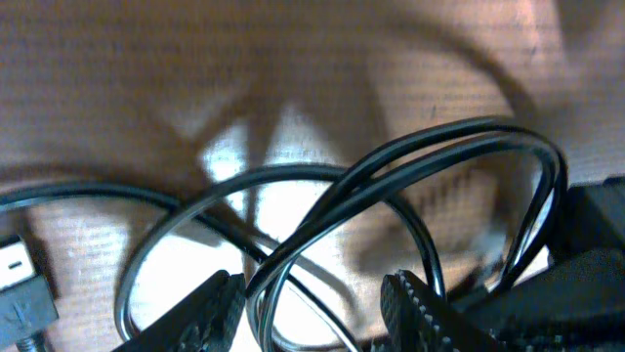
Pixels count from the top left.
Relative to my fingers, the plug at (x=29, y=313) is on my left.
